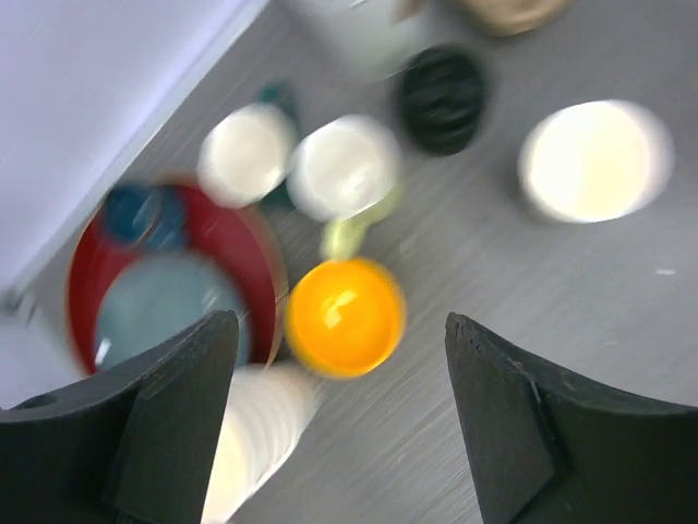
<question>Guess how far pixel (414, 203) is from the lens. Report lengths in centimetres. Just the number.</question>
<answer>45.4</answer>
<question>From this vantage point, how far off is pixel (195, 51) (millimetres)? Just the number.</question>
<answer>530</answer>
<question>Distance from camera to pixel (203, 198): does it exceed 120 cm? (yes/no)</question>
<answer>no</answer>
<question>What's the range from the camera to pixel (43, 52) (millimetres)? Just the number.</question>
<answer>419</answer>
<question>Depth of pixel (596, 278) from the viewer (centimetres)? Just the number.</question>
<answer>40.7</answer>
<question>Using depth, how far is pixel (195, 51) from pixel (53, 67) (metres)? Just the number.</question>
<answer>0.159</answer>
